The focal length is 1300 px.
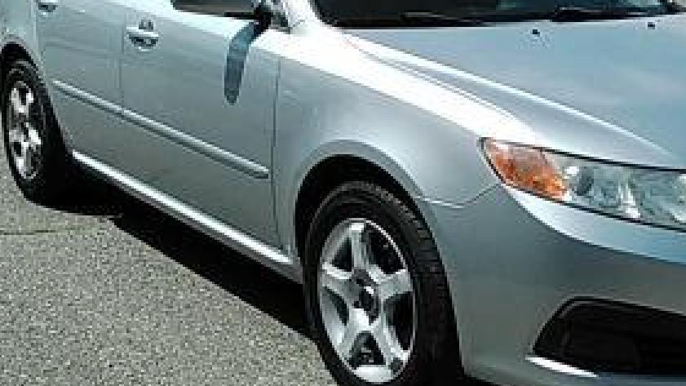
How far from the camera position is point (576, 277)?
3245 mm

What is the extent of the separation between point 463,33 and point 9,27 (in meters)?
2.97

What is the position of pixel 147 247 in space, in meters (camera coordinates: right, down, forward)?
(-0.84, 0.23, 5.64)

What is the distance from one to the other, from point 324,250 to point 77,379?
926mm

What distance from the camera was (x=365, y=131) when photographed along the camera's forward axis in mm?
3722

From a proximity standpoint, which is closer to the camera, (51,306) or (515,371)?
(515,371)

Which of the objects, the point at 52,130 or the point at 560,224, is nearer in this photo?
the point at 560,224

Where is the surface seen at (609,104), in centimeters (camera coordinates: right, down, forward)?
(73, -24, 351)

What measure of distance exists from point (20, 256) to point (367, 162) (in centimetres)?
231

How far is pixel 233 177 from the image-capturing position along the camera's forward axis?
4.45 meters

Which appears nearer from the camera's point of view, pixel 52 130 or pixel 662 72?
pixel 662 72

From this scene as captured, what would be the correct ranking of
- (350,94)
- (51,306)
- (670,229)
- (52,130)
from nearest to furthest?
(670,229)
(350,94)
(51,306)
(52,130)

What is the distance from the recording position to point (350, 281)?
391 centimetres

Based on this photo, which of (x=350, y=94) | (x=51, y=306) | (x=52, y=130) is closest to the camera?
(x=350, y=94)

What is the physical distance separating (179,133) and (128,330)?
2.39 feet

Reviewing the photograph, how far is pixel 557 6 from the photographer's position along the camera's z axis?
4.62m

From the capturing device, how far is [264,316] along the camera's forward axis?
15.7ft

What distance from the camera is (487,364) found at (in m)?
3.47

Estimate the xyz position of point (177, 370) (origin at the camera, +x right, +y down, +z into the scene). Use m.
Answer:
(-0.54, 0.58, 4.29)

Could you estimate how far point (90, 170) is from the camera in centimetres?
572

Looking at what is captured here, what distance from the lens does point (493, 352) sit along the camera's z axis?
344 cm

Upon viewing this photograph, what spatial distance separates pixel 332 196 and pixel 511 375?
2.65 ft

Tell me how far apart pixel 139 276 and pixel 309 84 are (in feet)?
5.21
